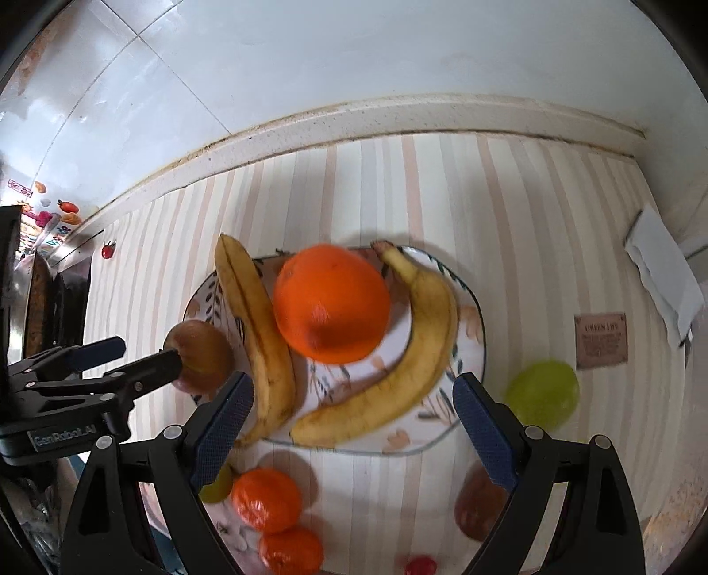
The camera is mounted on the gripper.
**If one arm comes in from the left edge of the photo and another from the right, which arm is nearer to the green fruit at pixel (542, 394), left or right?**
right

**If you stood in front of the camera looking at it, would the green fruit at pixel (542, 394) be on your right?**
no

